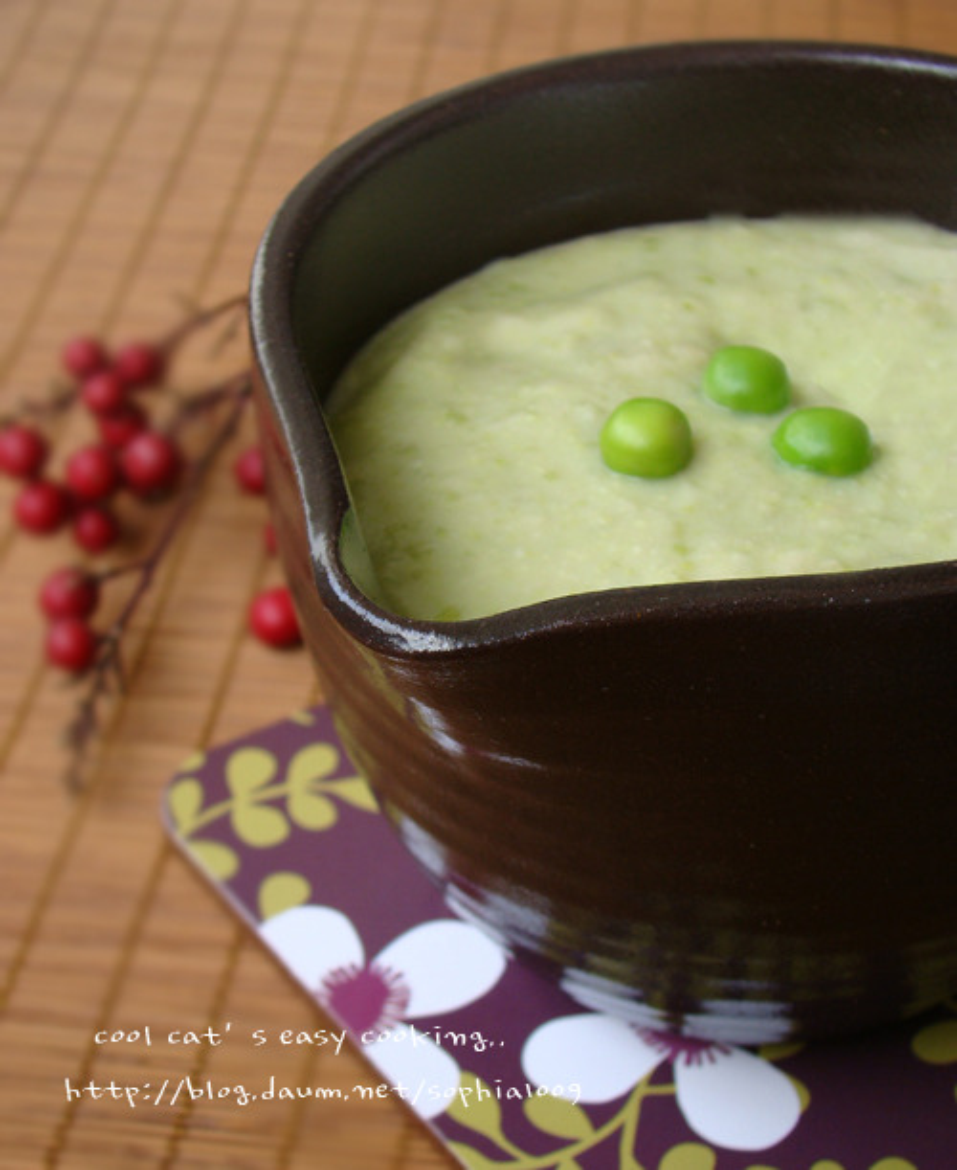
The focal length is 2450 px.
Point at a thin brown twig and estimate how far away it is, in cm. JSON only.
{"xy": [146, 575], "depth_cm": 29.4}
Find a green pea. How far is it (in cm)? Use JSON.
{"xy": [823, 441], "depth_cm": 21.4}
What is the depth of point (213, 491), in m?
0.315
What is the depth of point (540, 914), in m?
0.210
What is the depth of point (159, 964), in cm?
25.2
